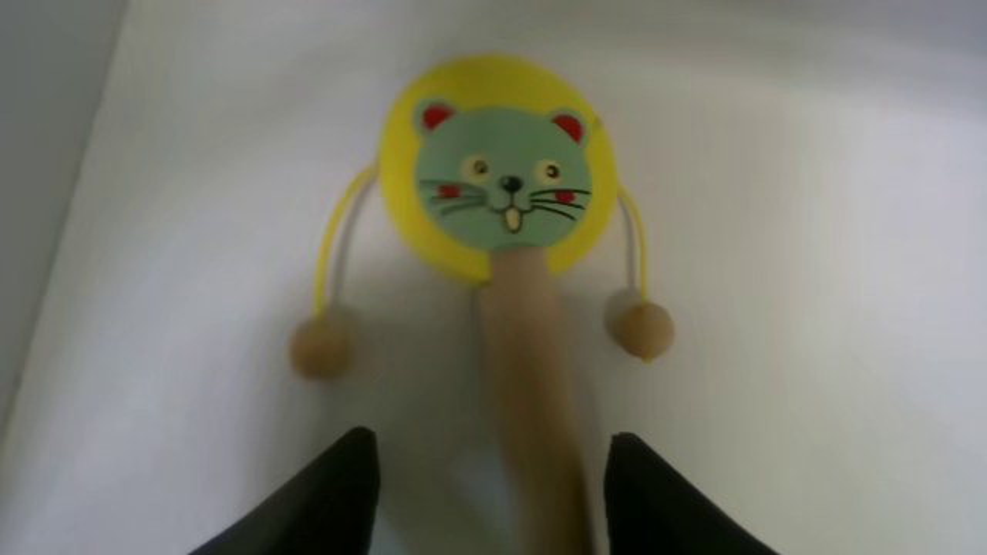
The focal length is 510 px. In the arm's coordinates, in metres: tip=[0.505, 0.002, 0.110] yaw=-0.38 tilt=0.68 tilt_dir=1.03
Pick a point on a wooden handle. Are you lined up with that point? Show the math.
Wooden handle: pixel (529, 384)
Spot straight below the gripper: (489, 433)
Gap right in the image: about 0.008 m
Gap up in the image: about 0.011 m
Image right, in the arm's axes = (cos(yaw), sin(yaw)) = (cos(-0.38), sin(-0.38)) = (0.929, -0.371)
Image up, in the arm's axes = (-sin(yaw), cos(yaw)) = (0.371, 0.929)
Move = gap right * image right + gap up * image up = 0.008 * (0.929, -0.371) + 0.011 * (0.371, 0.929) = (0.012, 0.007) m
New position = tip + move = (0.505, 0.002) + (0.012, 0.007) = (0.517, 0.009) m
Length of the move = sqrt(0.012^2 + 0.007^2) = 0.014 m
Lined up (within 0.02 m)? 0.014 < 0.02, so yes
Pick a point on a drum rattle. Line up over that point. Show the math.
Drum rattle: pixel (505, 174)
Spot straight below the gripper: (489, 433)
Gap right in the image: about 0.002 m
Gap up in the image: about 0.056 m
Image right, in the arm's axes = (cos(yaw), sin(yaw)) = (cos(-0.38), sin(-0.38)) = (0.929, -0.371)
Image up, in the arm's axes = (-sin(yaw), cos(yaw)) = (0.371, 0.929)
Move = gap right * image right + gap up * image up = 0.002 * (0.929, -0.371) + 0.056 * (0.371, 0.929) = (0.023, 0.051) m
New position = tip + move = (0.505, 0.002) + (0.023, 0.051) = (0.528, 0.053) m
Length of the move = sqrt(0.023^2 + 0.051^2) = 0.056 m
Lined up already (within 0.02 m)? 0.056 >= 0.02, so no
